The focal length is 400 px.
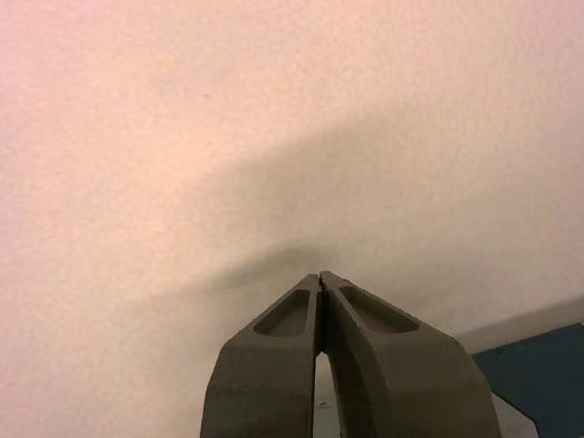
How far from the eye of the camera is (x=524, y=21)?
0.24m

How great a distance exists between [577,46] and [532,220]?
4.47 inches

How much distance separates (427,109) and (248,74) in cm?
11.1

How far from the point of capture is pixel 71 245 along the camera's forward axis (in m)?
0.23

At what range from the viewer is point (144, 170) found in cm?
23.7

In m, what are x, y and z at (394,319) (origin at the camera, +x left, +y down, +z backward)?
(-0.025, 0.024, -0.095)

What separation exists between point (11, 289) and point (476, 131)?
0.963 feet

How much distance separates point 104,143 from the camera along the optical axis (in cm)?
23.8

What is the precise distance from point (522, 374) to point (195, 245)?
0.604 ft

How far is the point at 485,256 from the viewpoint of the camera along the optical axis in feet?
0.77

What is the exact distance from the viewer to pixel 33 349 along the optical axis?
229mm

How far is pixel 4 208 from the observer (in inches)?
9.24

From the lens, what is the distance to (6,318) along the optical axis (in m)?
0.23

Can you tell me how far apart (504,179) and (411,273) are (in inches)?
3.18

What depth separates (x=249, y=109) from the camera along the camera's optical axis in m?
0.24

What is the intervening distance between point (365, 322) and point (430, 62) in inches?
7.95

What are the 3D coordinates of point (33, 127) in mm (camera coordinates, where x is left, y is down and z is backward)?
(156, -56, -238)

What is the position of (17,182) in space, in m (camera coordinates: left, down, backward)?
(0.164, -0.022, -0.236)
